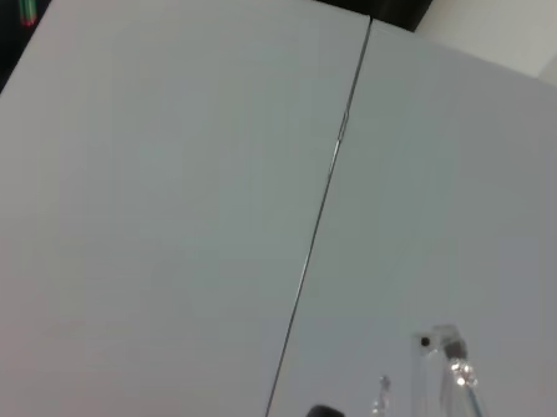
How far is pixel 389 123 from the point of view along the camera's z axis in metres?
0.869

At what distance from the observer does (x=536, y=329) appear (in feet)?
2.566

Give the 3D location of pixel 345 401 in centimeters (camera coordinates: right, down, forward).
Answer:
(6.6, 19.0, 73.6)

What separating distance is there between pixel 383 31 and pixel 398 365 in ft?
1.383

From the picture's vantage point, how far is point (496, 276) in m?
0.797

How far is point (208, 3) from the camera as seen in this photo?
910 millimetres

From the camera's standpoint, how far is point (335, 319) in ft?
2.506

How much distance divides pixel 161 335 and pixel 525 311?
377 millimetres

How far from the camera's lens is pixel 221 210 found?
0.785 metres

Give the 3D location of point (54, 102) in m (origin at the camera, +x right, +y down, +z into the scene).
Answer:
(-0.234, -0.111, 0.804)

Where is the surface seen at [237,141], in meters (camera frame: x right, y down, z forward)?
(-0.045, -0.073, 0.825)

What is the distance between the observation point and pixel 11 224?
2.448ft

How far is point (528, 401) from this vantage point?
752 mm

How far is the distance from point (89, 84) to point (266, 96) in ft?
0.629

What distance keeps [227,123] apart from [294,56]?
0.424 ft

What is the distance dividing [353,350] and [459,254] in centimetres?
15.8

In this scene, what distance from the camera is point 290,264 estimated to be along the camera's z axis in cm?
77.8

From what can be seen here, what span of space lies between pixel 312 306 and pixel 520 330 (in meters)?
0.220
